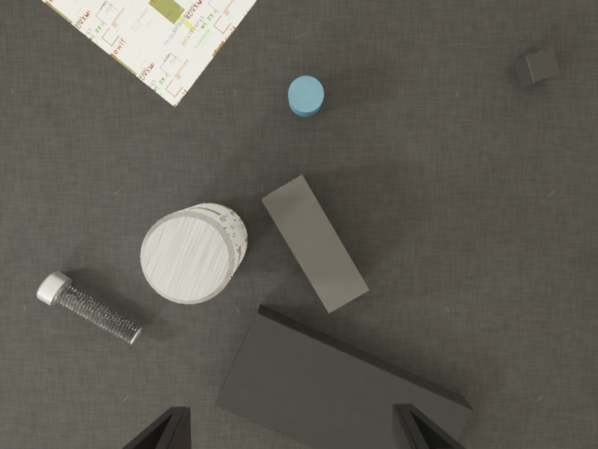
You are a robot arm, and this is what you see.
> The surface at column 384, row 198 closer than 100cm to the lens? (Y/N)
Y.
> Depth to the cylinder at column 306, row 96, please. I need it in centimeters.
About 43cm.
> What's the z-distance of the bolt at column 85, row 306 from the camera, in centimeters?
About 46cm.
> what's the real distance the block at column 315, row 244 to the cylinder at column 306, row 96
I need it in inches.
About 5in.
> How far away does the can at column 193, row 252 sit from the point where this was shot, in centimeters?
About 37cm.
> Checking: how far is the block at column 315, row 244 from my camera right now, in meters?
About 0.43m.
